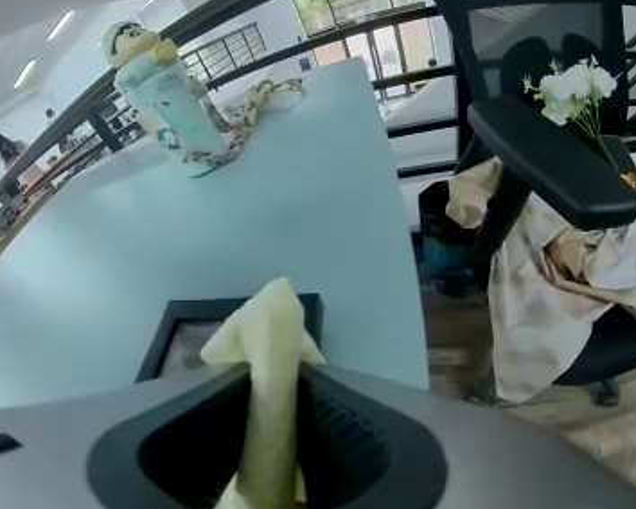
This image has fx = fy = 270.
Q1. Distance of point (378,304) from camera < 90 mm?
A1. No.

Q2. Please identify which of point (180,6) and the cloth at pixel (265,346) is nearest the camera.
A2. It's the cloth at pixel (265,346).

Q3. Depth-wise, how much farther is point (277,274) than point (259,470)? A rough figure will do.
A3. Point (277,274) sits 102 mm further back.

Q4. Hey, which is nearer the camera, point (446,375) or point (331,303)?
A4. Going with point (331,303).

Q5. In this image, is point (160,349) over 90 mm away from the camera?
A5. Yes.

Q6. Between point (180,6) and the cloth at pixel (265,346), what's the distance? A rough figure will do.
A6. I get 5872 mm.

